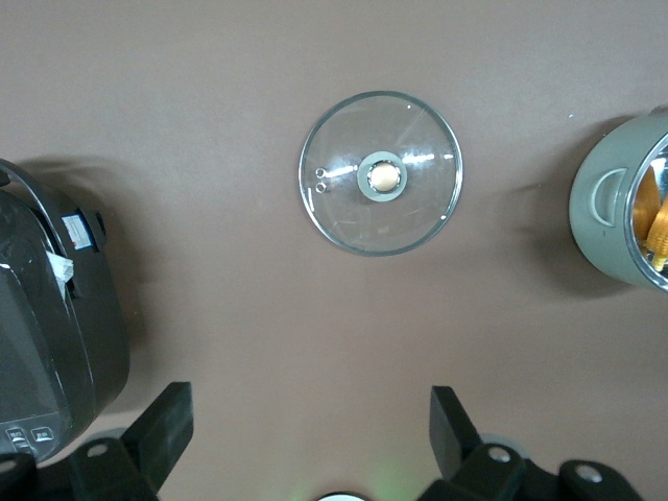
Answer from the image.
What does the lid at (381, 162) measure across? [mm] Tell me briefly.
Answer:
It's about 242 millimetres across.
